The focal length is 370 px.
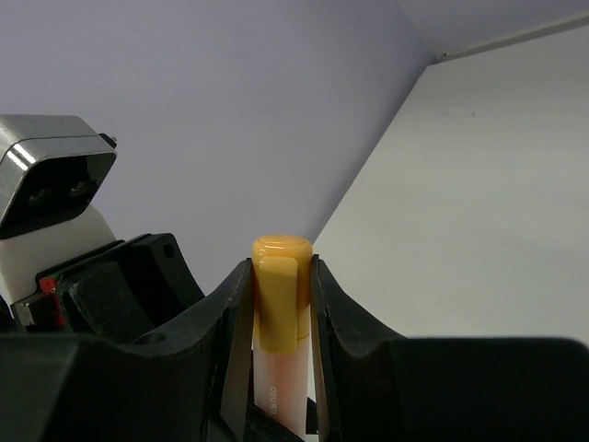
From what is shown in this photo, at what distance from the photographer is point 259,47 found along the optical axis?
0.58 m

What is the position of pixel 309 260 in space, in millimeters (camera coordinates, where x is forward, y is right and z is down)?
(141, 5, 14)

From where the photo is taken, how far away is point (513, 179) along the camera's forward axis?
0.42 meters

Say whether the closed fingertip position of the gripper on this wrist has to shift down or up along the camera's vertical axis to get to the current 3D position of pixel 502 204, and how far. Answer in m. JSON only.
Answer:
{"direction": "up", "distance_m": 0.041}

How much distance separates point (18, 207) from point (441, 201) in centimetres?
45.5

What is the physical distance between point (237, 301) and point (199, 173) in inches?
20.11

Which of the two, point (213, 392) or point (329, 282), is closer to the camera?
point (213, 392)

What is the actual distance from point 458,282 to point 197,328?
37.4 cm

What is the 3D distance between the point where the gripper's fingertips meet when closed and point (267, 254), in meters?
0.01

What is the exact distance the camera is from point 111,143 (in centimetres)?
16.1

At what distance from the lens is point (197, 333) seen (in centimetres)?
7.9

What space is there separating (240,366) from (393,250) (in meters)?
0.42

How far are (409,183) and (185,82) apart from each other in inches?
14.60

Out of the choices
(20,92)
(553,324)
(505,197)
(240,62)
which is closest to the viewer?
(553,324)

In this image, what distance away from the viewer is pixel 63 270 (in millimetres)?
147

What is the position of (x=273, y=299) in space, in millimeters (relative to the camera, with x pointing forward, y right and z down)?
(141, -9, 29)

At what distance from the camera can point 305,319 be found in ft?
0.49

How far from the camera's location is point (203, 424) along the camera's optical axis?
68 mm

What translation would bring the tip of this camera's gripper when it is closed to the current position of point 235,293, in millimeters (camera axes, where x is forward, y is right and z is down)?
(-40, -13, 2)

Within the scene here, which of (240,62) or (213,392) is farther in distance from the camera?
(240,62)

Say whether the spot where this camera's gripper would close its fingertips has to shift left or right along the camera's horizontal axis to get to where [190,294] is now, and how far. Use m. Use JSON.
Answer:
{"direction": "left", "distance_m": 0.048}

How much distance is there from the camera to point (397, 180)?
22.57 inches

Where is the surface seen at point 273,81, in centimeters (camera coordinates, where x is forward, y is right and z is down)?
(60.6, -3.8, -23.7)

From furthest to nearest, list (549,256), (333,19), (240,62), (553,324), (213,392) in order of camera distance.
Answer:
(333,19) → (240,62) → (549,256) → (553,324) → (213,392)

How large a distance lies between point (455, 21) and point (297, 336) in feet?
2.24

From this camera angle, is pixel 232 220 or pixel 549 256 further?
pixel 232 220

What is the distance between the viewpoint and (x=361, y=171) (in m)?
0.67
